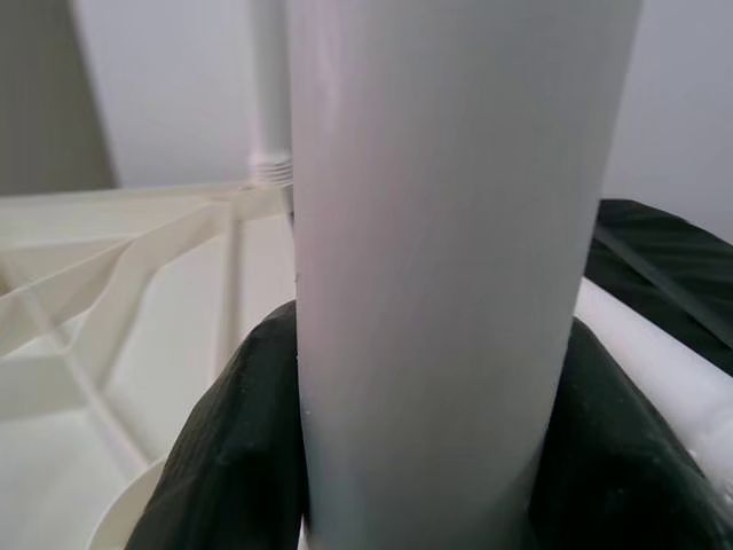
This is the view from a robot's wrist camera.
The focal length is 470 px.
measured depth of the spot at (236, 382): 6 cm
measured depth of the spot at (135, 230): 47 cm
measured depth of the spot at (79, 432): 23 cm
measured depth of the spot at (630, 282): 39 cm
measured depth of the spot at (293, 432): 6 cm
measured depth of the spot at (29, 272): 39 cm
